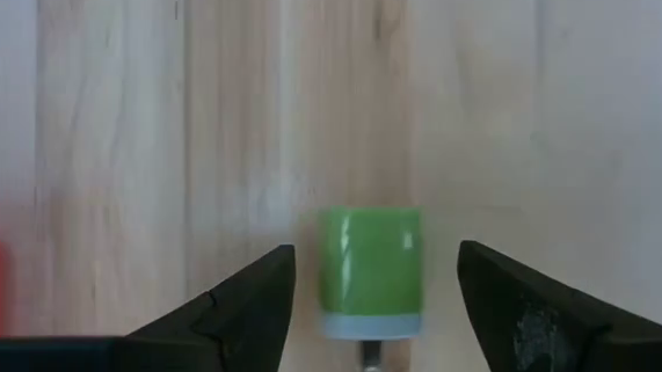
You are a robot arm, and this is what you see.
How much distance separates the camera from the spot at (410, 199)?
roughly 128 mm
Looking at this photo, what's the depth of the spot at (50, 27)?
roughly 142 mm
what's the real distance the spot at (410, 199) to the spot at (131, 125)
roughly 103 mm
